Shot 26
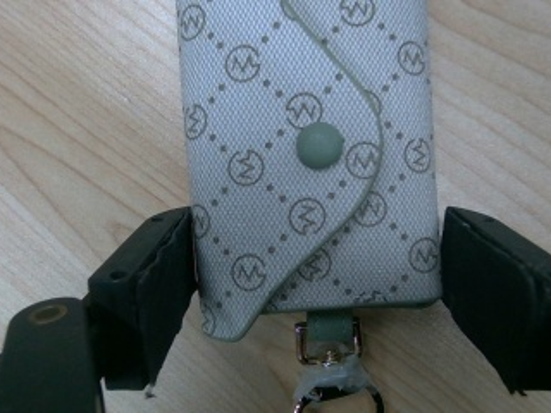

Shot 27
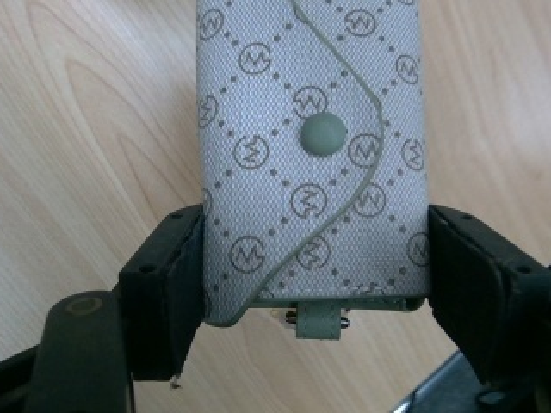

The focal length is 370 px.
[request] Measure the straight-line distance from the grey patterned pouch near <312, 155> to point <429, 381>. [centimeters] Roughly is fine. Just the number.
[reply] 23
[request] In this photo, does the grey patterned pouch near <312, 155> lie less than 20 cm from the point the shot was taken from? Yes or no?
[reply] Yes
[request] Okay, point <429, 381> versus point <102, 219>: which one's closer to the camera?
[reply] point <102, 219>
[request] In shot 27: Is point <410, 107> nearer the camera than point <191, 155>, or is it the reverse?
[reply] point <410, 107>
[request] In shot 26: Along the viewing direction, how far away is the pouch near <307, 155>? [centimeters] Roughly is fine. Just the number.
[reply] 8
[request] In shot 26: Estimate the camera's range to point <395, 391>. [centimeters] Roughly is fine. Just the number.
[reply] 11
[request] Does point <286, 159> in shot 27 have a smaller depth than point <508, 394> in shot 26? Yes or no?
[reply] Yes
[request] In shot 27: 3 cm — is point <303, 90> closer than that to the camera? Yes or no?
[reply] No
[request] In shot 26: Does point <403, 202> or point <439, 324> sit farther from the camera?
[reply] point <439, 324>
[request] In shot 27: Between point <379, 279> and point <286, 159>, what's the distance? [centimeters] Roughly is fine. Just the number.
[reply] 3
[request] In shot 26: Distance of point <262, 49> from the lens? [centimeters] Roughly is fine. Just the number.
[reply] 7
